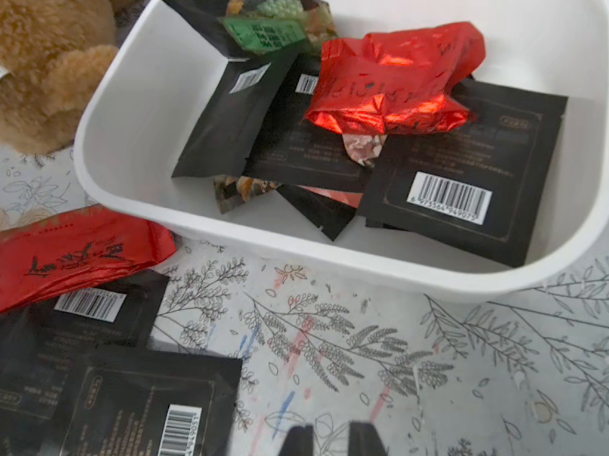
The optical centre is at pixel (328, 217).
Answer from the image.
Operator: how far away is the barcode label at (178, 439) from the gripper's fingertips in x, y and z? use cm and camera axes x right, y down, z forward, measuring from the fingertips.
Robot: (-7.1, 4.5, 9.1)
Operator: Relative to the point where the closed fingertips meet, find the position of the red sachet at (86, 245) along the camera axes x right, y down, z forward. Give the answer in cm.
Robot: (-13.9, -3.6, 13.2)
